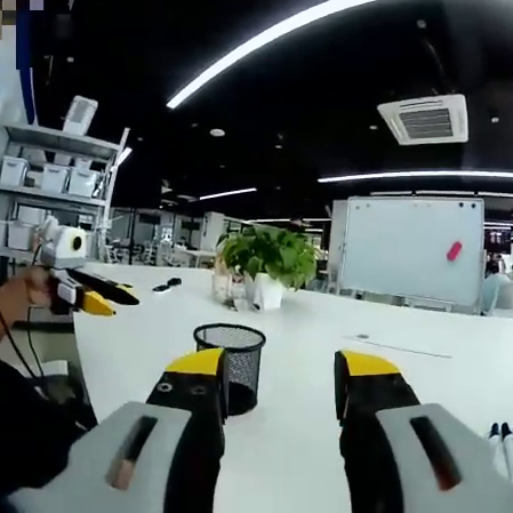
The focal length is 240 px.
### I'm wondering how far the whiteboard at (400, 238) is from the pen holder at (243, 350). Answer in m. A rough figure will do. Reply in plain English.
That's roughly 1.33 metres.

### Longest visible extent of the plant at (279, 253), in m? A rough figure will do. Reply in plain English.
Roughly 0.37 metres.

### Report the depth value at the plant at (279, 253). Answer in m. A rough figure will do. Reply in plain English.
It's 0.80 metres away.

